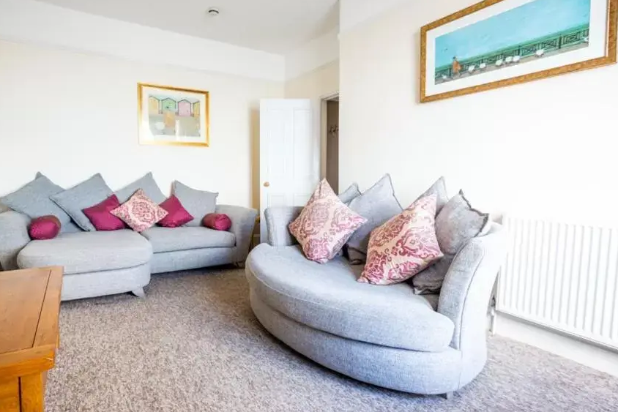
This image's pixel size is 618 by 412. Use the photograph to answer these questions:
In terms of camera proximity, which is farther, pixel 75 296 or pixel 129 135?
pixel 129 135

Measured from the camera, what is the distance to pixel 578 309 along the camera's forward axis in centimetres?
187

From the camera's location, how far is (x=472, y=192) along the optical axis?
2365 millimetres

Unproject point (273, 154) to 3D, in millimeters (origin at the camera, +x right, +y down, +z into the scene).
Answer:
(-449, -642, 4120)

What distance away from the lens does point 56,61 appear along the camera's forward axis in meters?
3.31

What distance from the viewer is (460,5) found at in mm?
2349

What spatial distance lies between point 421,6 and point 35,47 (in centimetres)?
367

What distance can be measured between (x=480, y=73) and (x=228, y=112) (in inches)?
123

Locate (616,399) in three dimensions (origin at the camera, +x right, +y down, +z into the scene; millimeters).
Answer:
(1386, 874, 1645)

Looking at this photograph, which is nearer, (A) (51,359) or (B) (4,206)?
(A) (51,359)

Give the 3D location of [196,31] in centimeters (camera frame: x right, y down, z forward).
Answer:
(-134, -207, 387)

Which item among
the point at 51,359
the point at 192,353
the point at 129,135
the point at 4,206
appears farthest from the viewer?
the point at 129,135

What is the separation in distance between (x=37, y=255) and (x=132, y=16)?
8.75ft

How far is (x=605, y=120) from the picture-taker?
5.96 feet

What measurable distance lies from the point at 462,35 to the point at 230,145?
3030 millimetres

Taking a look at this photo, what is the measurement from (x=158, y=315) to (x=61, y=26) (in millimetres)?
3111

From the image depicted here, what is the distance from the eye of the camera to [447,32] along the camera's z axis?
2.41 m

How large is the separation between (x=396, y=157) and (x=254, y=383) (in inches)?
79.2

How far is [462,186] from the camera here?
242cm

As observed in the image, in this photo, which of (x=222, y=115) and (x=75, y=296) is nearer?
(x=75, y=296)

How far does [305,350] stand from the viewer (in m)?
1.73

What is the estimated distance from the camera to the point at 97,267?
2461mm

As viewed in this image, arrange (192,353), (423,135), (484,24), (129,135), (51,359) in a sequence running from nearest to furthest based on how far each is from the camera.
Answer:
1. (51,359)
2. (192,353)
3. (484,24)
4. (423,135)
5. (129,135)
